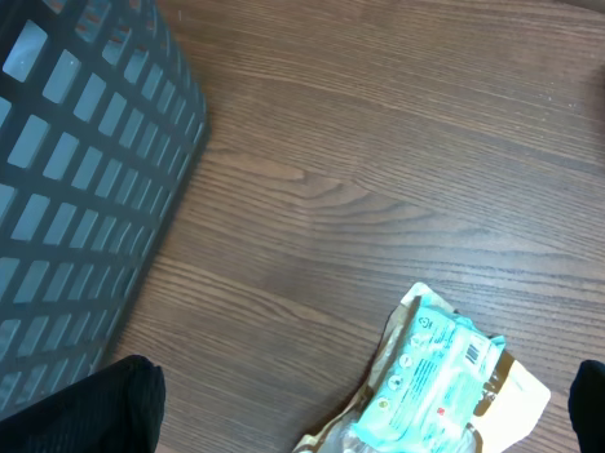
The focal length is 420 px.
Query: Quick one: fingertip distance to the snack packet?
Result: approximately 26.7 centimeters
